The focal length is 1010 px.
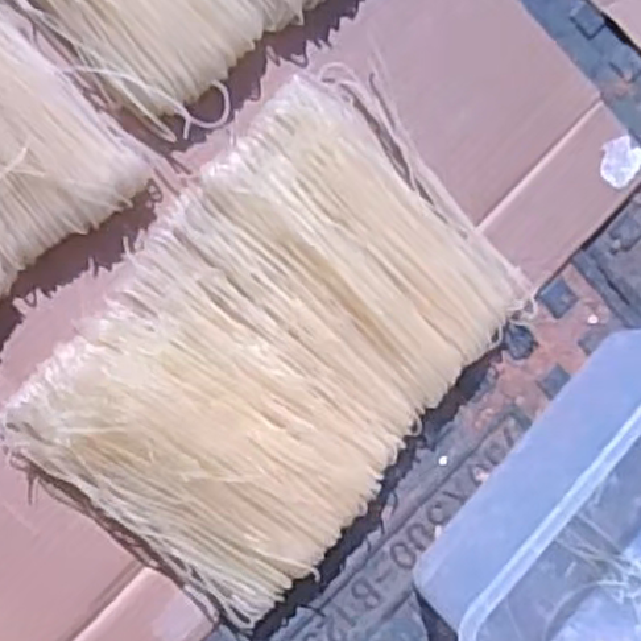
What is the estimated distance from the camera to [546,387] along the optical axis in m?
0.808

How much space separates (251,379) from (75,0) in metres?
0.287

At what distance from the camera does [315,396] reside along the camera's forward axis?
2.377ft

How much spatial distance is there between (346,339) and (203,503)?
0.499 ft

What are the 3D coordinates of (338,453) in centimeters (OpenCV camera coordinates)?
(1.2, 9.4, 72.6)

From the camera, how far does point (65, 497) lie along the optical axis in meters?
0.710

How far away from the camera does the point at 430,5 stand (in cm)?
77.0

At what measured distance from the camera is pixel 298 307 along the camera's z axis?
0.719 meters

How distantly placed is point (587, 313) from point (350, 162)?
0.775 ft

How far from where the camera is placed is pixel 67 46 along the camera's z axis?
68.5 centimetres

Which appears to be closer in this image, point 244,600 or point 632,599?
point 244,600

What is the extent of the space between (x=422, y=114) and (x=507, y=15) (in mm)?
111

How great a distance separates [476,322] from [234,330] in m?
0.179

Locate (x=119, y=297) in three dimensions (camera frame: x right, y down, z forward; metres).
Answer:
(-0.140, -0.016, 0.694)

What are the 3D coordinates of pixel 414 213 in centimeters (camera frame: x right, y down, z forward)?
(6.7, -7.8, 73.9)

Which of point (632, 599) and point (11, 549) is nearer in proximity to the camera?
point (11, 549)

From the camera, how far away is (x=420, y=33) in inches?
30.05

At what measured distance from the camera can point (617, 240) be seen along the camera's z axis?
2.708ft

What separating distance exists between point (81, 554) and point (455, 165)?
0.396m

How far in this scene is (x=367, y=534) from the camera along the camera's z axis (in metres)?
0.774

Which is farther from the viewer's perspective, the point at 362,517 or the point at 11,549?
the point at 362,517
